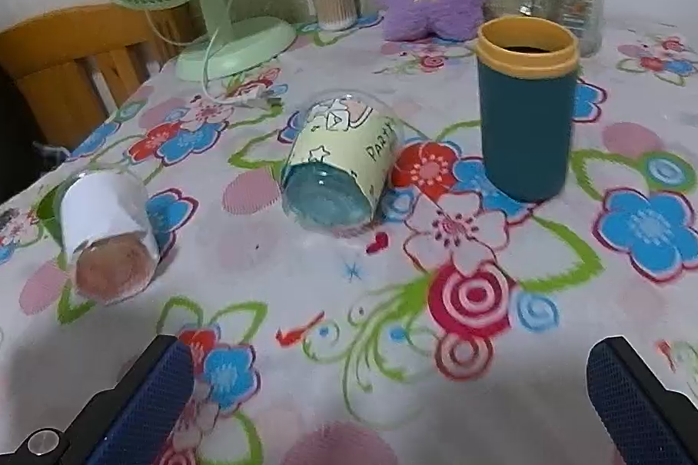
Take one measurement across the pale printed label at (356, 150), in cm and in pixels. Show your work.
Actual span ~ 6.1 cm
Edge pixels: (302, 128), (390, 165)
Apparent span = sqrt((390 - 302)**2 + (165 - 128)**2) = 95 px
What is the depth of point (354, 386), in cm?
22.6
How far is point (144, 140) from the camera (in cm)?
46.5
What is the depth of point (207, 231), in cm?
33.2
